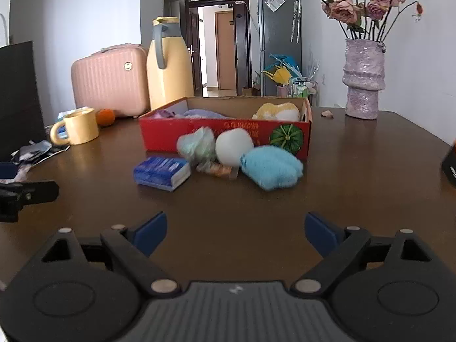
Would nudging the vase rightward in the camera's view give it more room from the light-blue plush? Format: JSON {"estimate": "yes"}
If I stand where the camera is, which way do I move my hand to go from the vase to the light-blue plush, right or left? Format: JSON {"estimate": "left"}
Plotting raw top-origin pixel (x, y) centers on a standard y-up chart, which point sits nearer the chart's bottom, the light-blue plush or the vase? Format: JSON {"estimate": "the vase"}
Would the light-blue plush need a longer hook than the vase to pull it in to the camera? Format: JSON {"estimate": "no"}
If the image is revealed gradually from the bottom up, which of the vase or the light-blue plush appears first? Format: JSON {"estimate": "the light-blue plush"}
